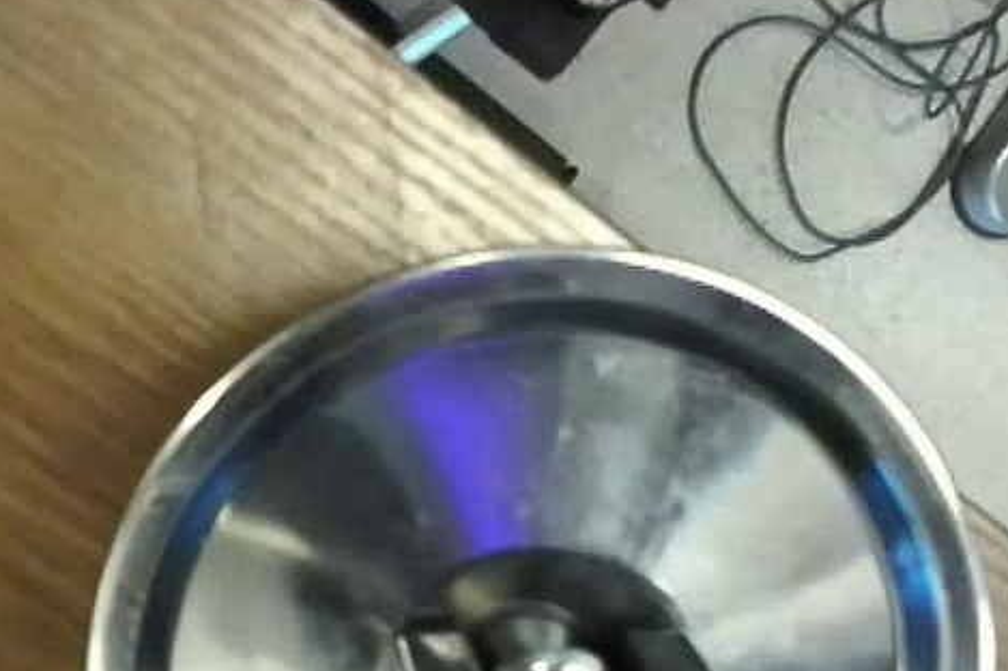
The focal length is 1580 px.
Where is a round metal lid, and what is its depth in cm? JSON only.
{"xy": [553, 396], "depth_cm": 17.9}
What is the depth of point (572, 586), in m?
0.181
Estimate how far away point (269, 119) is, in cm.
18.0
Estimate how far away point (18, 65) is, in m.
0.174
